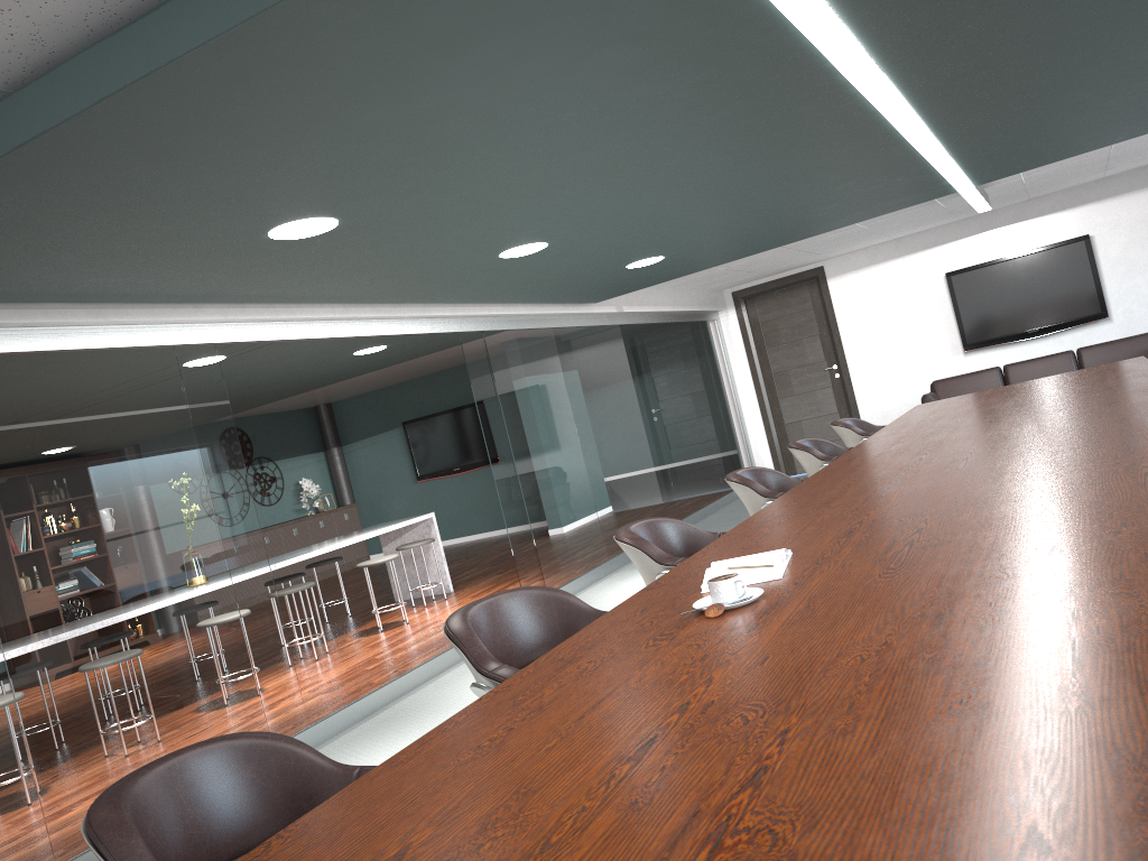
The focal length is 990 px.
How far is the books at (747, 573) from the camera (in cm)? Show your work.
Opposite edges: (703, 579), (789, 562)
Actual span ~ 20.1 cm
Span in the image = sqrt((789 - 703)**2 + (579 - 562)**2) = 88 px
Distance from the camera = focal length * actual span / span in the image = 990 * 20.1 / 88 = 226.1 cm
